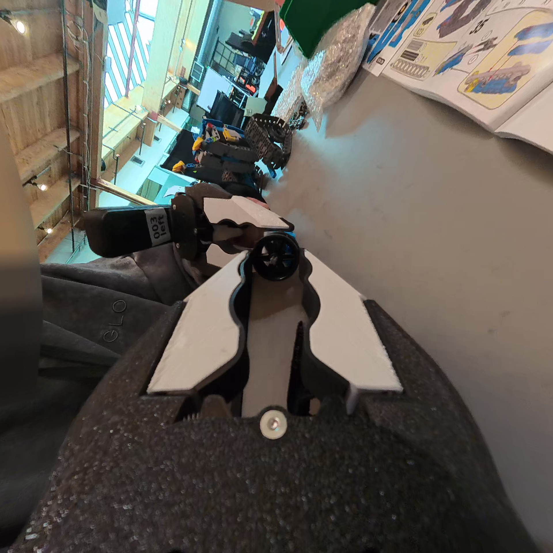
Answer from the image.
Is it more than 6 cm from the camera to the wheel at 276,257?
a. No
b. Yes
=> b
Tell me the distance from the viewpoint to the grey table at 419,239.
a. 7.8 cm
b. 14.6 cm
=> b
Depth to the spot at pixel 465,114, please.
a. 28.7 cm
b. 13.9 cm
=> b
Say the depth of the spot at pixel 6,85.
a. 426.1 cm
b. 300.3 cm
=> b
